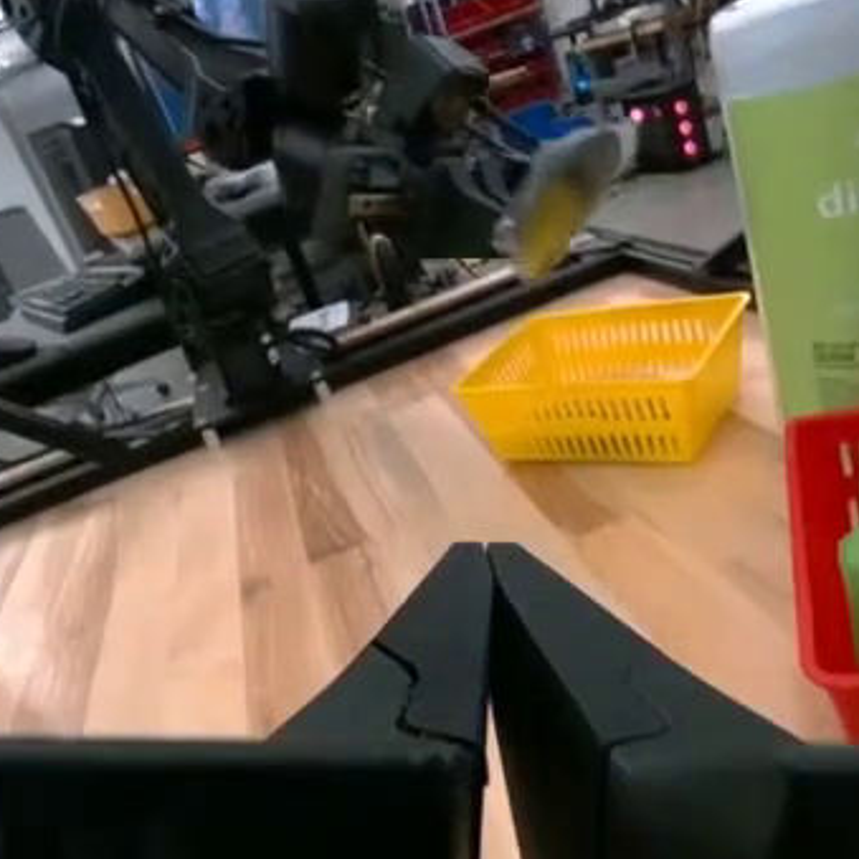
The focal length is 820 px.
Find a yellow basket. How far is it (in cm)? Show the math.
Location: (601, 388)
Edge pixels: (463, 401), (738, 374)
Size in pixels = √((738 - 463)² + (401 - 374)²) = 276 px
Actual size ≈ 15.8 cm
Depth = focal length × actual size / size in pixels = 820 × 15.8 / 276 = 46.9 cm
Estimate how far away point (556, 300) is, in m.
0.791
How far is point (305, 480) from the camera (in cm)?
60.7
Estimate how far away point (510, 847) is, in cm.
27.0
